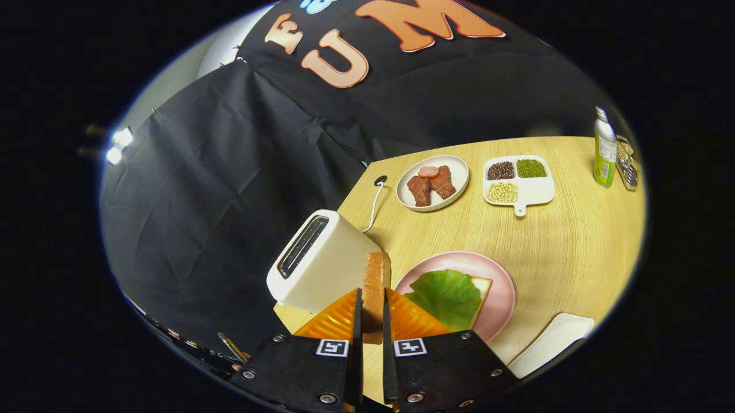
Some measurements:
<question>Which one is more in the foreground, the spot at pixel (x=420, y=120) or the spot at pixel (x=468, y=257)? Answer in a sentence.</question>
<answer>The nearer one is the spot at pixel (x=468, y=257).</answer>
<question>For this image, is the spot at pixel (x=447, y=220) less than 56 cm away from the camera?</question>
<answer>yes</answer>
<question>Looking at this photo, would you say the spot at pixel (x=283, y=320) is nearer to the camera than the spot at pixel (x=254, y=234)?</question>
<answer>yes</answer>
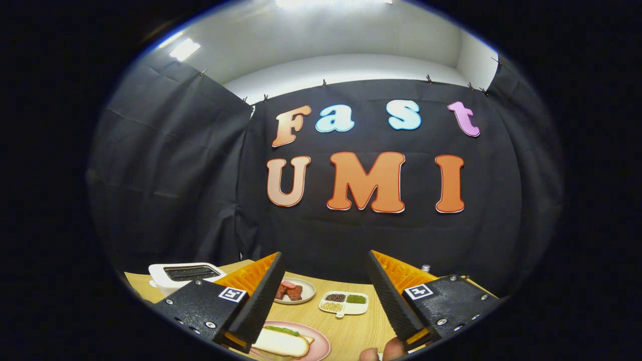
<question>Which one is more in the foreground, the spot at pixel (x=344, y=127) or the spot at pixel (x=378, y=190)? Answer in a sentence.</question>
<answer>The nearer one is the spot at pixel (x=378, y=190).</answer>
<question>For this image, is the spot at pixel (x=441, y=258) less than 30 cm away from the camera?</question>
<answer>no</answer>
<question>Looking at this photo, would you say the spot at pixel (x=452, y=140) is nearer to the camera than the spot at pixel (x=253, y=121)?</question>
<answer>yes</answer>
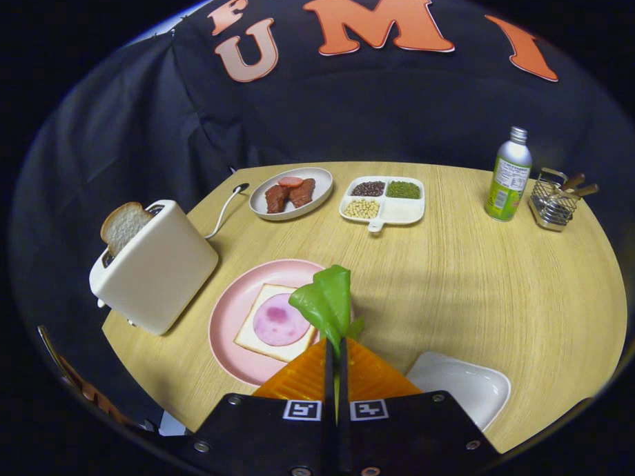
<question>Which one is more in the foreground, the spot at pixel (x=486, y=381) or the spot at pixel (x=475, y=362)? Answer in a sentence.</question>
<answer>The nearer one is the spot at pixel (x=486, y=381).</answer>
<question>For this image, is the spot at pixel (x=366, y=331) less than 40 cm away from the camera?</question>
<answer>yes</answer>
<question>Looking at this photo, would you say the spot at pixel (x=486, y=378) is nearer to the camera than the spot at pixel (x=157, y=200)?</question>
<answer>yes</answer>
